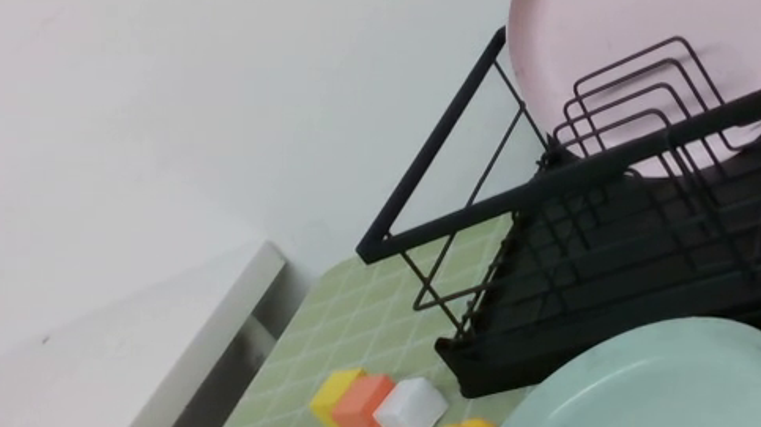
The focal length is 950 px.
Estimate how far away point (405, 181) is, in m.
0.631
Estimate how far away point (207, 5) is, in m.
0.849
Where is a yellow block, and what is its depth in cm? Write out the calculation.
Location: (334, 386)
Edge pixels: (326, 425), (342, 371)
Apparent span = √((342 − 326)² + (425 − 371)²) = 56 px
Physical span ≈ 4.0 cm
Depth = focal length × physical span ÷ apparent span = 950 × 4.0 ÷ 56 = 67.9 cm
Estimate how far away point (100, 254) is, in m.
1.130
